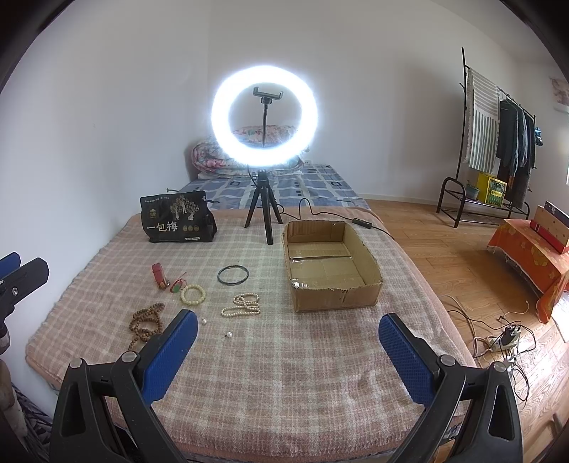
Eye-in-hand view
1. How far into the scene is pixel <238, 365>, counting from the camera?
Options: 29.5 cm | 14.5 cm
29.5 cm
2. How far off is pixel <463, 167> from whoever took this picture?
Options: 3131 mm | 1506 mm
1506 mm
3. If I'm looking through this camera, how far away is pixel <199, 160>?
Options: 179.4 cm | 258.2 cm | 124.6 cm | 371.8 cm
124.6 cm
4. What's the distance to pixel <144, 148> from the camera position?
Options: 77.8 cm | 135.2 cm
77.8 cm
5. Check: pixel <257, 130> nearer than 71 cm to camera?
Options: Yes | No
No
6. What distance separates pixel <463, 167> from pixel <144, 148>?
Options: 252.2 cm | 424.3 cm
252.2 cm
